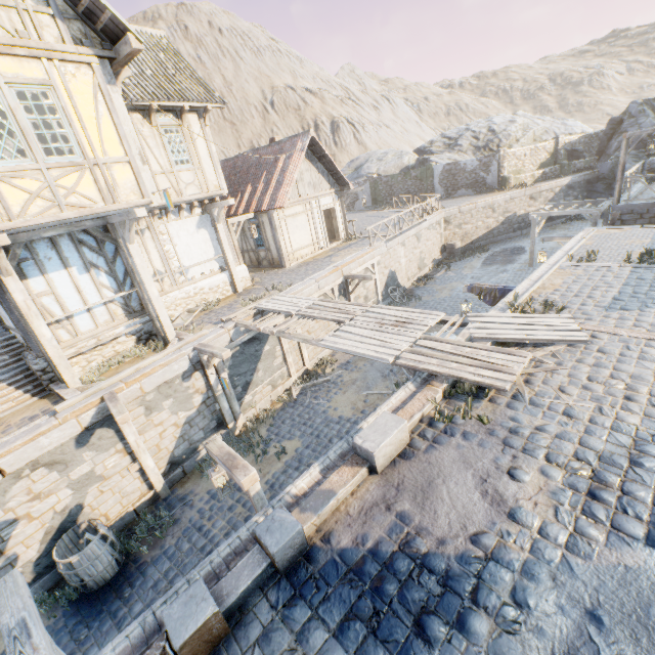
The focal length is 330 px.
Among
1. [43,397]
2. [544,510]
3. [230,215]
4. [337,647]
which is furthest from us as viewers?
[230,215]

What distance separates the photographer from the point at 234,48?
2911 inches

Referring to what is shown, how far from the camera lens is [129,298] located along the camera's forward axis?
9977mm

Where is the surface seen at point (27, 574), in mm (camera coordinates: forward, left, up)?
(7027, 6445, -5303)

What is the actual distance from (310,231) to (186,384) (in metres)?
11.6

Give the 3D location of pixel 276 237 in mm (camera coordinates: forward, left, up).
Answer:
(16516, 2555, 4516)

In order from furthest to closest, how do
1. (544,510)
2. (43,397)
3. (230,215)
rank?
(230,215)
(43,397)
(544,510)

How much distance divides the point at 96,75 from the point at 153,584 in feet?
36.0

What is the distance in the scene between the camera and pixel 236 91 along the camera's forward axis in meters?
66.5

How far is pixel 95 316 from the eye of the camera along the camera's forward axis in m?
9.34

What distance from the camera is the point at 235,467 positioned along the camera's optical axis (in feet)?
16.3

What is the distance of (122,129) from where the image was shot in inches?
297

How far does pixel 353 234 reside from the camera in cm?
2059

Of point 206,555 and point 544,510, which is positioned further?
point 206,555

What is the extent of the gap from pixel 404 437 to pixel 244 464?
8.02 feet

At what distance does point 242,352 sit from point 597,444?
30.3 ft

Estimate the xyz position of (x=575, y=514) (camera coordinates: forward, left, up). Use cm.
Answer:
(347, -263, -198)

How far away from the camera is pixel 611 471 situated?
3.82 m

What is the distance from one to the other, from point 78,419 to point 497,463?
8.43 metres

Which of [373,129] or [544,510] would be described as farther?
[373,129]

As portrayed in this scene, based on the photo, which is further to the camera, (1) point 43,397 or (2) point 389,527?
(1) point 43,397

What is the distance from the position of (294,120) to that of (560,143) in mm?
50419

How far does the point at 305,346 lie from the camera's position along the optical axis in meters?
13.2
